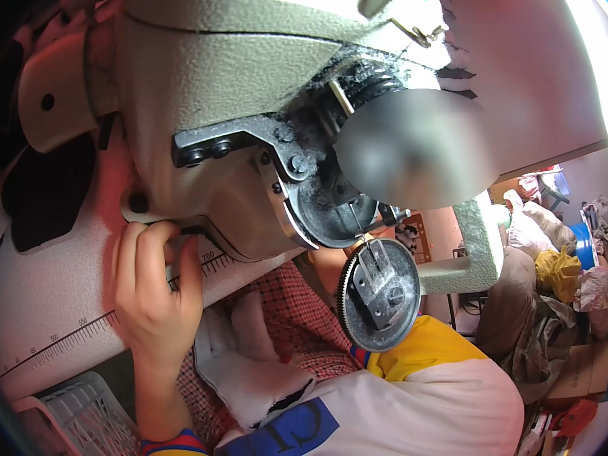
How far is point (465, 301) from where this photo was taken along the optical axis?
168.0 centimetres

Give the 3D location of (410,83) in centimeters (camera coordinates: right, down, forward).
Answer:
(4.7, -6.5, 8.3)

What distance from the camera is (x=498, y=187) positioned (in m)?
1.768

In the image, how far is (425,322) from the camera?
0.872 feet

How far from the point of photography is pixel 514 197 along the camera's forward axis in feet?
5.060

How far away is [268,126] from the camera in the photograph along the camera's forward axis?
0.074 m

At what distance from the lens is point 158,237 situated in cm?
12.5

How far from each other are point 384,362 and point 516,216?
2.090 metres

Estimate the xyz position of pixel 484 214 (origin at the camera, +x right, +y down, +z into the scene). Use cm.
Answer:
(8.5, -0.6, 8.6)

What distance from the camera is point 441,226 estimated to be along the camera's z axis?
1672mm

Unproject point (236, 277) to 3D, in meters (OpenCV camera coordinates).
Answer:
(-0.066, 0.048, 0.217)

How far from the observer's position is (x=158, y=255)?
121mm

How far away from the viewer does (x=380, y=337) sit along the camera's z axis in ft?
0.347
